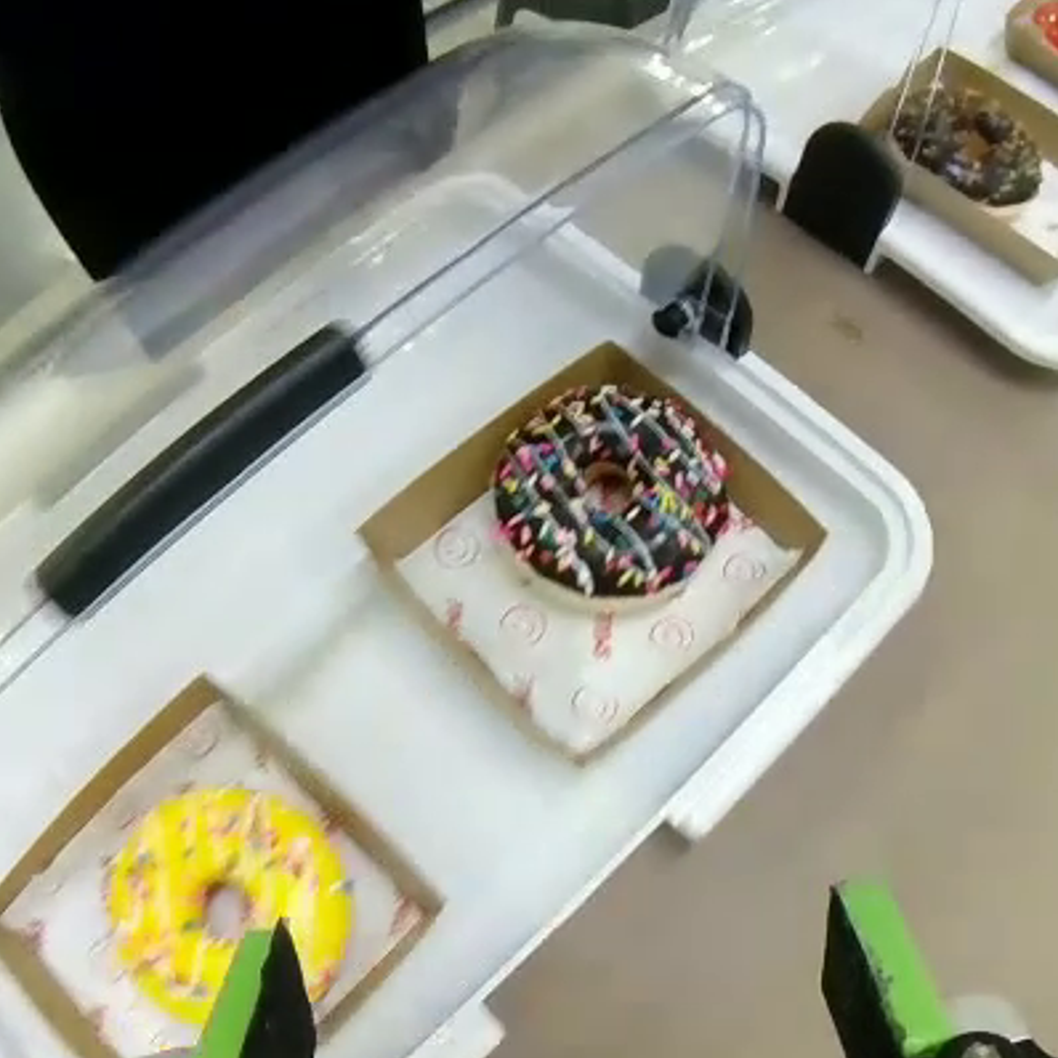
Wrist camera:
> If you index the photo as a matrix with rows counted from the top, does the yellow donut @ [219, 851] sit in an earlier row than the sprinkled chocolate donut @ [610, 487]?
no
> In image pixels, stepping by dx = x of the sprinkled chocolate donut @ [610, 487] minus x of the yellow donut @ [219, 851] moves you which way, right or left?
right
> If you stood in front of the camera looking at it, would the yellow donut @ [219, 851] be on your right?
yes
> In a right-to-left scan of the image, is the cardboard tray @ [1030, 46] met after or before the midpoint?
before
